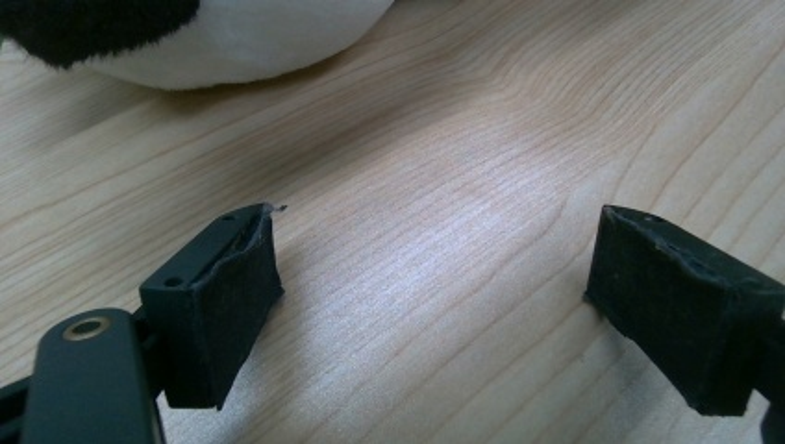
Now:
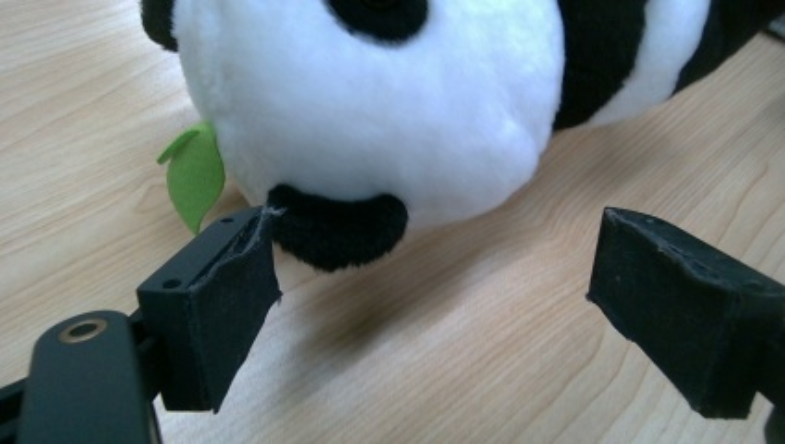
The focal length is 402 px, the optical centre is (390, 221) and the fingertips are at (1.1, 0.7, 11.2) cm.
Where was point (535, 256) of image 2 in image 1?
[476, 110]
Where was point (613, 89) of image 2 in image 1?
out of view
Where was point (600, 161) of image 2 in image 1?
[579, 0]
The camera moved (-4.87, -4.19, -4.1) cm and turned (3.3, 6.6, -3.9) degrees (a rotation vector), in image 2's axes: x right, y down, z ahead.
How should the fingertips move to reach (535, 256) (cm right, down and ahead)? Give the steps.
In image 1: (476, 110)
Lens distortion: small
With the camera's turn undone = (476, 110) rotated by (-3.3, -6.6, 3.9) degrees = (434, 141)
Disparity in y = 141 - 256 = -115 px
Pixels from centre = 141 - 221 = -80 px
Depth = (focal length · move down - pixels from centre · move ahead) / disparity = (402 · (-4.19) - (-80) · (-4.1)) / (-115) = (-1684.38 - 328) / (-115) = -2012.38 / (-115) = 17.5 cm
Right of the camera = (x - centre x) · depth / focal length = (535 - 390) · 17.5 / 402 = 6.3 cm
Down from the camera = (y - centre y) · depth / focal length = (256 - 221) · 17.5 / 402 = 1.5 cm
Offset = (right, down, depth) - fingertips = (6.3, 1.5, 17.5) - (1.1, 0.7, 11.2) = (5.2, 0.8, 6.3) cm
Between the fingers? no
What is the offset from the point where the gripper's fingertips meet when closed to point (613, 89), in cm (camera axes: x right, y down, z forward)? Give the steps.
In image 1: out of view, so can't triangulate
Depth ≈ 13.1 cm
Right of the camera = (x - centre x) · depth / focal length = (613 - 390) · 13.1 / 402 = 7.3 cm
Down from the camera = (y - centre y) · depth / focal length = (89 - 221) · 13.1 / 402 = -4.3 cm
Offset = (right, down, depth) - fingertips = (7.3, -4.3, 13.1) - (1.1, 0.7, 11.2) = (6.2, -5.0, 1.9) cm
Between the fingers? no
